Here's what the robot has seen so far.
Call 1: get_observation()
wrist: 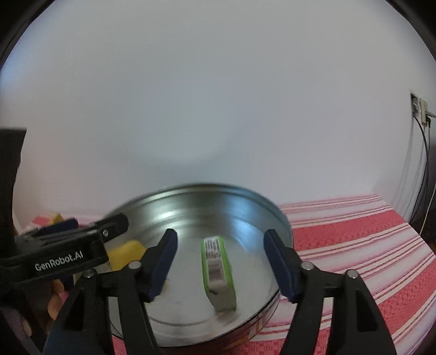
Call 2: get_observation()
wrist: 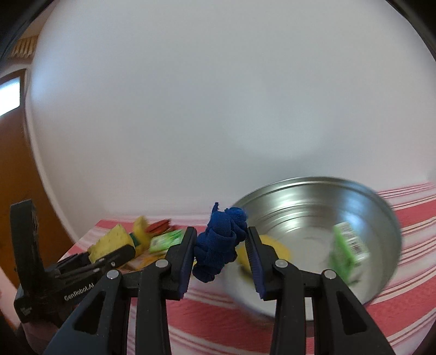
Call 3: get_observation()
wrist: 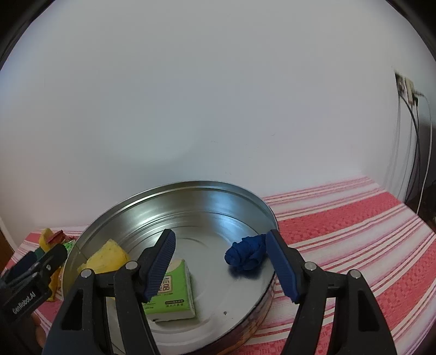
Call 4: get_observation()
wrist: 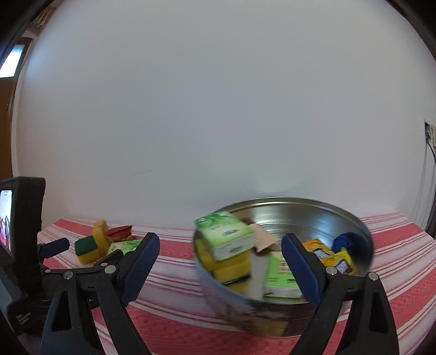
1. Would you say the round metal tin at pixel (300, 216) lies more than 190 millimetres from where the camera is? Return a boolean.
True
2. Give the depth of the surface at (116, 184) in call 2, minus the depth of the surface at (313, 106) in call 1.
286 millimetres
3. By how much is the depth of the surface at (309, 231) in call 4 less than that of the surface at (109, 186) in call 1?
59 millimetres
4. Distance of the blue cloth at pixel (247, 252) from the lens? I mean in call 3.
Approx. 160 millimetres
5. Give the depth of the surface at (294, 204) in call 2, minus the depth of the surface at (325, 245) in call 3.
102 millimetres
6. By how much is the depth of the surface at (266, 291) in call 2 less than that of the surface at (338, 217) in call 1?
168 millimetres
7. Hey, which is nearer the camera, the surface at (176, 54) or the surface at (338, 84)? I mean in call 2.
The surface at (338, 84)
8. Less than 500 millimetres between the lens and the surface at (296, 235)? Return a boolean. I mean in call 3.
True
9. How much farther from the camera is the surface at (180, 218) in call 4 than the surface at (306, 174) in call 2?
88 millimetres
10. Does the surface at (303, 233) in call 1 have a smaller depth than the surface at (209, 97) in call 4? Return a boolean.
True
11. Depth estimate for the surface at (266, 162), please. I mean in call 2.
Approx. 320 millimetres
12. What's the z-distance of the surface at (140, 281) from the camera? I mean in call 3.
Approx. 64 millimetres
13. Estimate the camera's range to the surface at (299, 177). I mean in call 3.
Approx. 306 millimetres
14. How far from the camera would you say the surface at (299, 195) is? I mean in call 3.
Approx. 294 millimetres
